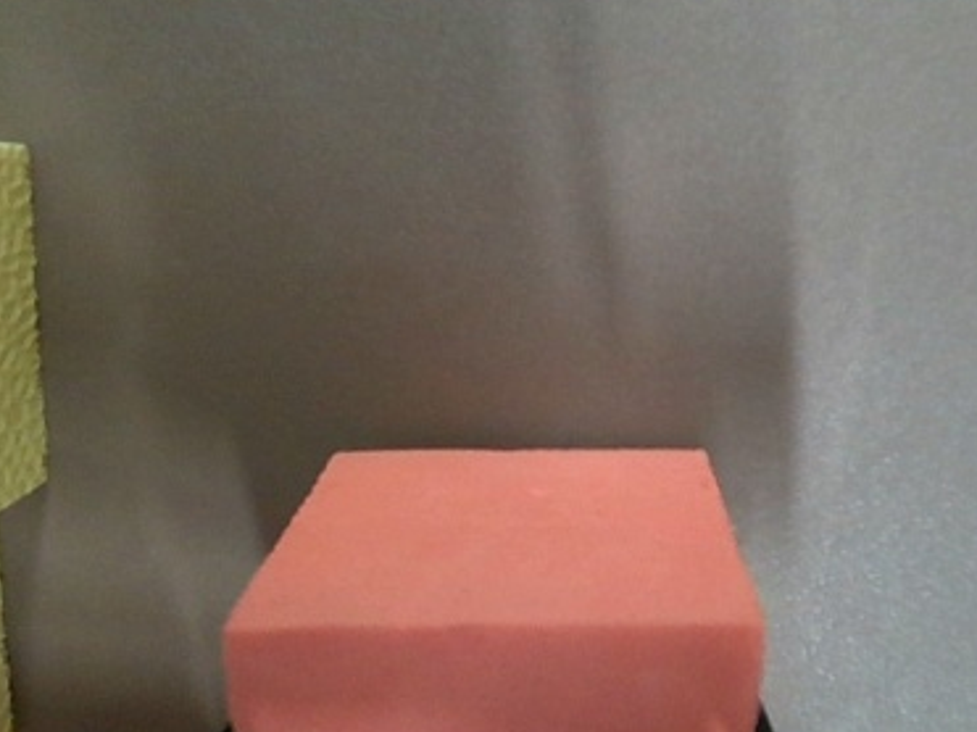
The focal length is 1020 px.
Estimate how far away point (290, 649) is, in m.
0.113
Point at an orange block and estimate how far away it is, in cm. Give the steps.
Position in the image: (496, 654)
Edges: (230, 710), (757, 710)
Apparent span = 757 − 230 = 527 px
Real span ≈ 6.0 cm
Distance from the camera = focal length × real span ÷ apparent span = 1020 × 6.0 ÷ 527 = 11.6 cm
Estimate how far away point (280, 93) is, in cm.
16.3
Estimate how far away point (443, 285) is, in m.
0.168
